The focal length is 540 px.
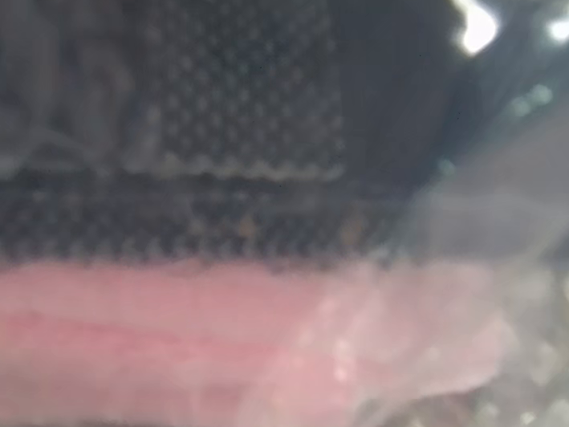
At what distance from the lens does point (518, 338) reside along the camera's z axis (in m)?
0.151

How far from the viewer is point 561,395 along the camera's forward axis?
0.155 m

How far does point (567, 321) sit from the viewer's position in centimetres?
15.8

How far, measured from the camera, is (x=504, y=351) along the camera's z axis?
0.149 metres
